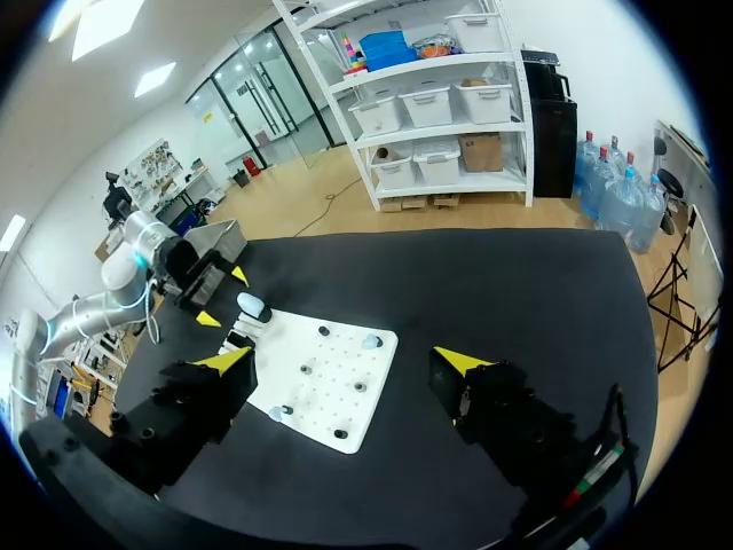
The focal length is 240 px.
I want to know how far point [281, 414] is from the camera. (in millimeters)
262
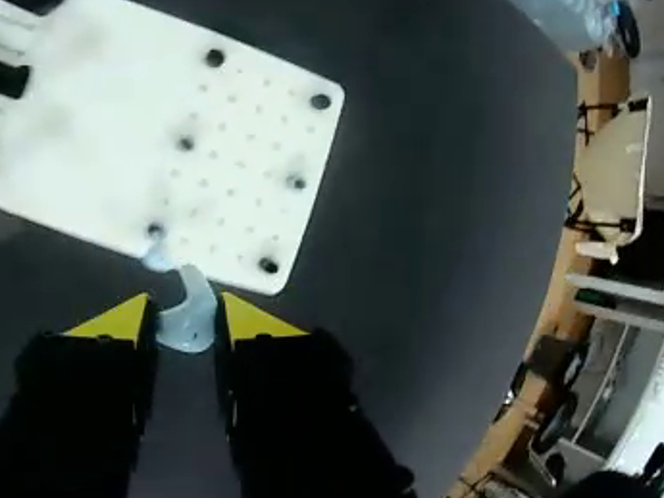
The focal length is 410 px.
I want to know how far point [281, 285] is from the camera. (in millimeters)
292
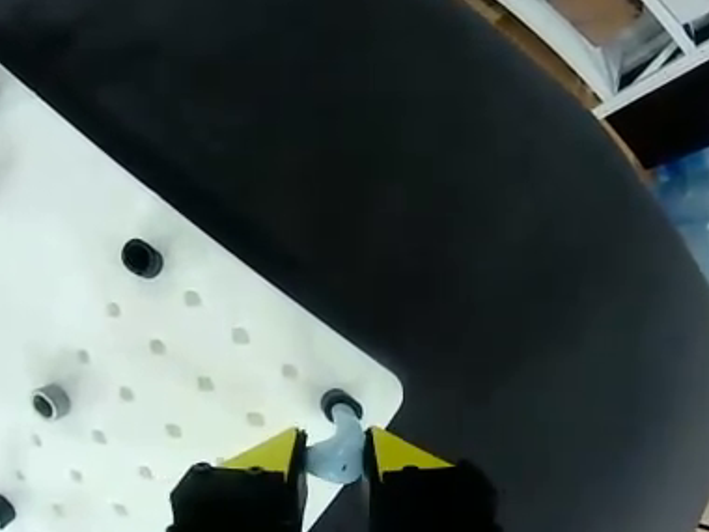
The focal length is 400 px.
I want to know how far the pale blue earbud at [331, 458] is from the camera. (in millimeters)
95
